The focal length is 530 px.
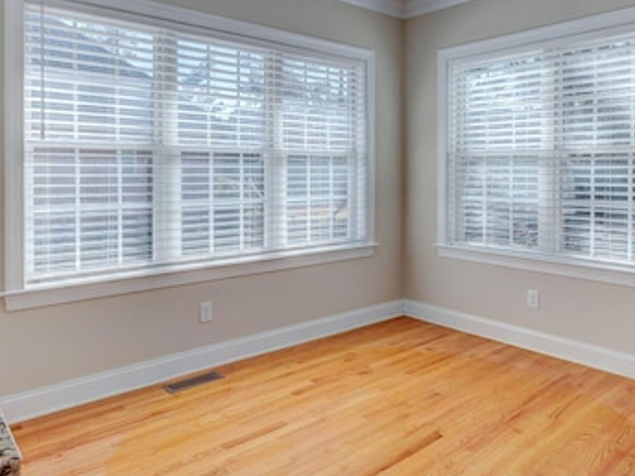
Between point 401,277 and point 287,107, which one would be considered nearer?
point 287,107

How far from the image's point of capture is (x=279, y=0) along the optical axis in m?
3.69

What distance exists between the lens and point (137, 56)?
309cm

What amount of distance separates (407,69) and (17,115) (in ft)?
10.00

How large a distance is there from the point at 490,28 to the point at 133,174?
277 cm

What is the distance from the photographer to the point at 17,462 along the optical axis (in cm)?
89

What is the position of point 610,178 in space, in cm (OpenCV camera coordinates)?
(189, -39, 332)

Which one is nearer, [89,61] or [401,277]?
[89,61]

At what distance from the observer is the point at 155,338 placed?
3358 millimetres

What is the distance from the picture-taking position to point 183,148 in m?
3.32

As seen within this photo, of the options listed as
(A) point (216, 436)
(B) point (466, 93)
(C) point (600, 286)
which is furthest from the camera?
(B) point (466, 93)

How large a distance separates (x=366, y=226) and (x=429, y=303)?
859mm

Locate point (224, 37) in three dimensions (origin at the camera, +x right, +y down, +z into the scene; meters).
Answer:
(-0.61, -1.33, 3.43)

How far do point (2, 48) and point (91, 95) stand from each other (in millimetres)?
459

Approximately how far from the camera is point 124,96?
306cm

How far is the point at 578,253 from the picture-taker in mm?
3546

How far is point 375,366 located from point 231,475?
141 centimetres

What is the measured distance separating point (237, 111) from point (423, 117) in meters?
1.71

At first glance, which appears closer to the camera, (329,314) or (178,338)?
(178,338)

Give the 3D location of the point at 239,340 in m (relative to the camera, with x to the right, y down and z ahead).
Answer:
(-0.52, 0.67, 3.72)

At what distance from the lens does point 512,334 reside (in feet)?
13.0

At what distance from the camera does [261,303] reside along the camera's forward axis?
3.82 m

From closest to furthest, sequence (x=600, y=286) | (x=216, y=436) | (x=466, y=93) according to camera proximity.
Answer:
1. (x=216, y=436)
2. (x=600, y=286)
3. (x=466, y=93)
